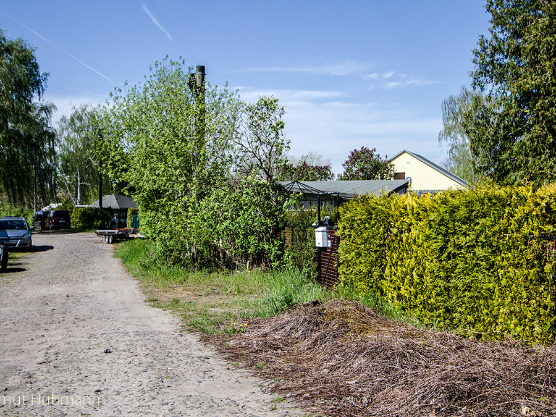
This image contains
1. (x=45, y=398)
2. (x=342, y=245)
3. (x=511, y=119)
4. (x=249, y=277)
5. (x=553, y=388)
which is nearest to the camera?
(x=553, y=388)

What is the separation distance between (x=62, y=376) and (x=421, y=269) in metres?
4.75

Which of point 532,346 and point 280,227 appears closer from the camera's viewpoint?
point 532,346

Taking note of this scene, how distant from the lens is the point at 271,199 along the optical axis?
13.4m

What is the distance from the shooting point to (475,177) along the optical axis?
30524mm

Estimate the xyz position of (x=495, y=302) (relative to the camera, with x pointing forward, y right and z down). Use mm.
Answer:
(5793, 2509, 1085)

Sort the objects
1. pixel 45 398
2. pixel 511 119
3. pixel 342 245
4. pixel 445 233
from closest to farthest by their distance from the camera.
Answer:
pixel 45 398 → pixel 445 233 → pixel 342 245 → pixel 511 119

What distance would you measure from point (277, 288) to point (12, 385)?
5.46 meters

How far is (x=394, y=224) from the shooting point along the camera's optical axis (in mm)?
7859

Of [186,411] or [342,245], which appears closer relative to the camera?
[186,411]

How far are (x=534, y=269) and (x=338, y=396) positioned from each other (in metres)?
2.52

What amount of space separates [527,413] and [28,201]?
44.1 meters

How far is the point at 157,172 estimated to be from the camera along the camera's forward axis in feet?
47.1

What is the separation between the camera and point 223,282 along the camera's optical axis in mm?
12367

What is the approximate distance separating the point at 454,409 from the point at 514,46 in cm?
2233

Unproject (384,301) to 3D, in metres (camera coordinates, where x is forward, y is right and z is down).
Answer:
(8.04, 1.70, 1.49)

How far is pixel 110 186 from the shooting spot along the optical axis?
245ft

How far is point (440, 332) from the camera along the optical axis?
19.9 feet

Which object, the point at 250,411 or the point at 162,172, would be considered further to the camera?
the point at 162,172

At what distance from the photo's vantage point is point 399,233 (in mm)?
7730

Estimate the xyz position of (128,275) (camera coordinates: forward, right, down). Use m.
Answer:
(15.43, -4.57, 2.06)

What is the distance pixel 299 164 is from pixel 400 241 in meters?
47.1

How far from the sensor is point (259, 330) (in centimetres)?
747
